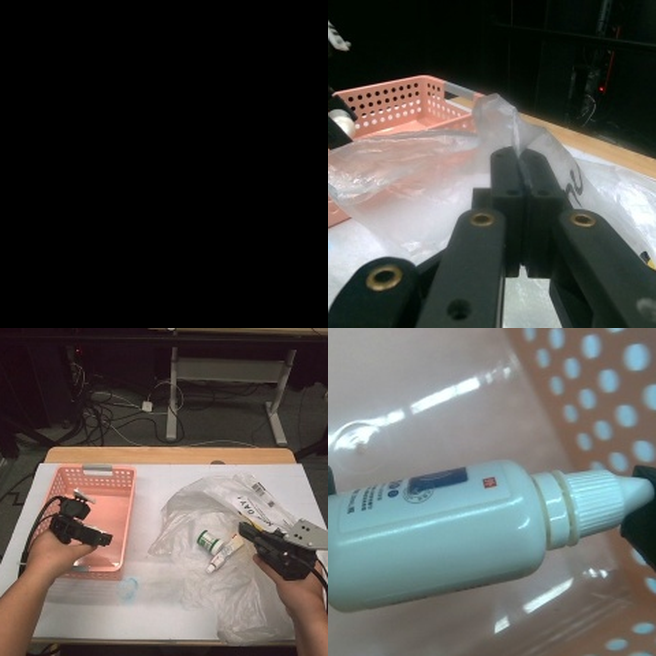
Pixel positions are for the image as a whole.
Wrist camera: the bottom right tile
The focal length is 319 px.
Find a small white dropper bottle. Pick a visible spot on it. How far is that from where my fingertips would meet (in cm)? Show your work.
Where the fingertips would meet: pixel (480, 487), depth: about 10.8 cm
Small white dropper bottle: pixel (448, 524), depth: about 7.1 cm
Forward = object depth - fingertip depth = 7.1 - 10.8 = -3.7 cm
Right of the fingertips: about -0.9 cm
Down from the fingertips: about 1.0 cm
Distance = sqrt(forward^2 + right^2 + down^2) = sqrt((-3.7)^2 + (-0.9)^2 + 1.0^2) = 3.9 cm
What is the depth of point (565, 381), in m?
0.144
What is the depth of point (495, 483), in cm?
7.6
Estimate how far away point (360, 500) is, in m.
0.078
